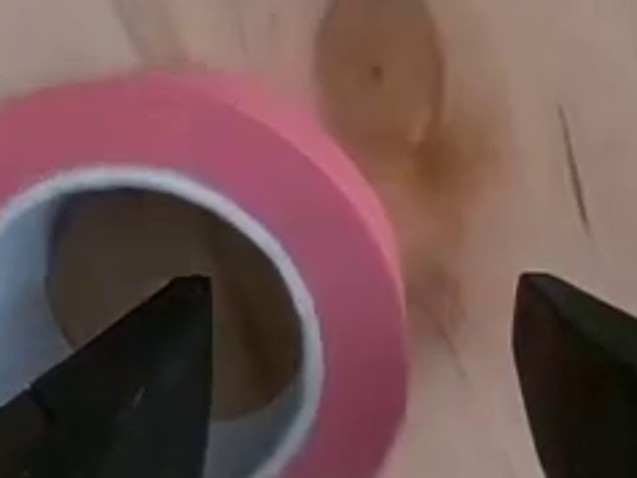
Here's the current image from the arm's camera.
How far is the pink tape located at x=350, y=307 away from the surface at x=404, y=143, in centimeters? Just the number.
2.6
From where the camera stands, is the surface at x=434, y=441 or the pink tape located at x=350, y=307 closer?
pink tape located at x=350, y=307
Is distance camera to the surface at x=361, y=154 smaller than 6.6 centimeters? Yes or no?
No
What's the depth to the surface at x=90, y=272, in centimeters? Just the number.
12.3
